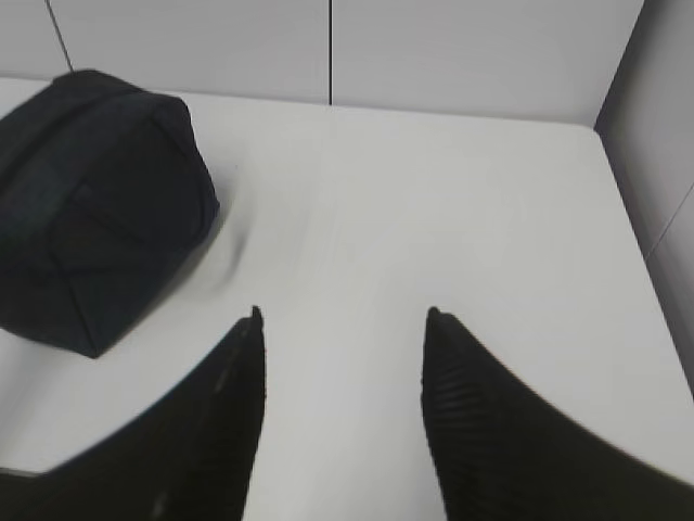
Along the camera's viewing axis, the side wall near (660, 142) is 66.0 cm out.
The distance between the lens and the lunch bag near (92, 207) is 42.7 cm.
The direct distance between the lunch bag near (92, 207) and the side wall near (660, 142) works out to 63.9 cm.
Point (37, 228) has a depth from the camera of 39.9 cm.
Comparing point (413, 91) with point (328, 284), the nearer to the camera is point (328, 284).
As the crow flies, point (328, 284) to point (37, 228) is 27.7 cm.
